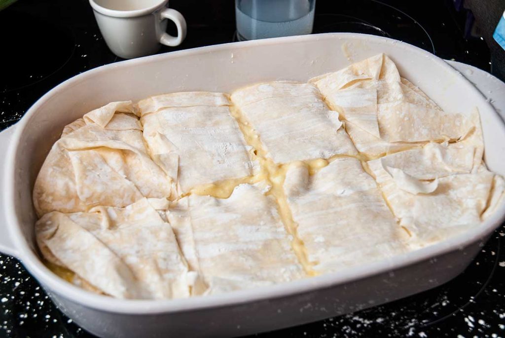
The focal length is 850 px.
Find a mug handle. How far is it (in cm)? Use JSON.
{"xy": [178, 23], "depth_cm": 92.8}
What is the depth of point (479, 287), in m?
0.802
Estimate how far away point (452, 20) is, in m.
1.071
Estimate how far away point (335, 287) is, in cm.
68.7
